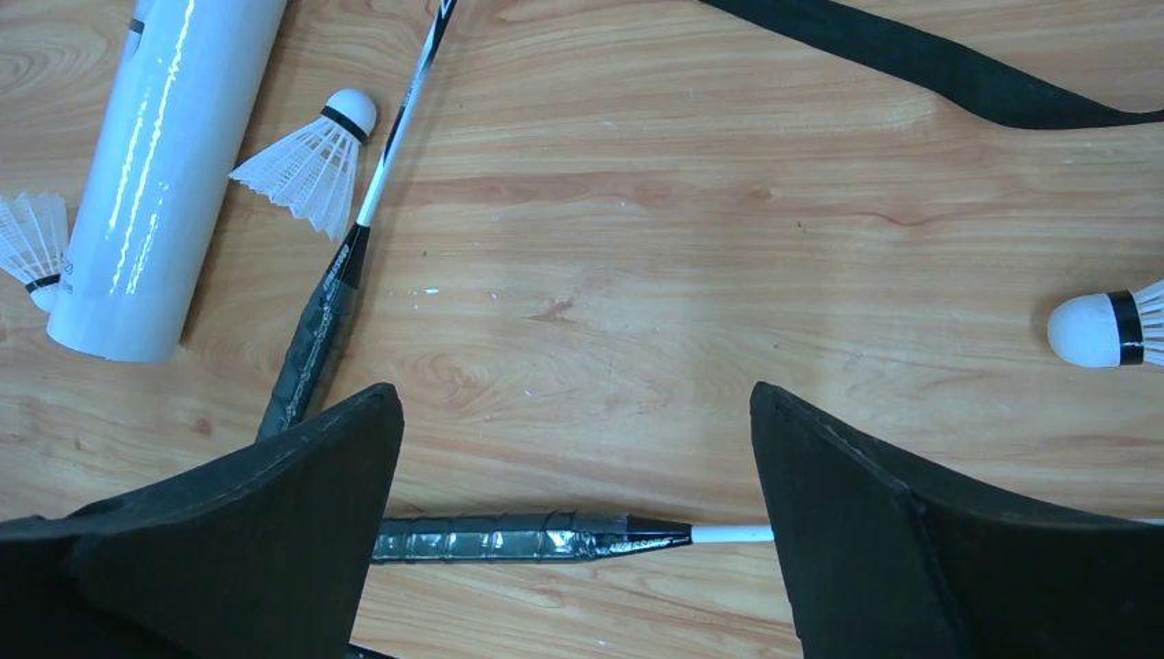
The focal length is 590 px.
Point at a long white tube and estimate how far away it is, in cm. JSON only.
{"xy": [191, 67], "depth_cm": 31.2}
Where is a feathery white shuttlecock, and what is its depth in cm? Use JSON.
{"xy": [301, 170], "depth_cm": 29.7}
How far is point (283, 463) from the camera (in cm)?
9.3
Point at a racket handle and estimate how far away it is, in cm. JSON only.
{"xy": [559, 536], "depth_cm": 27.5}
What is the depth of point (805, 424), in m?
0.112
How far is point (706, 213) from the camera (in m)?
0.272
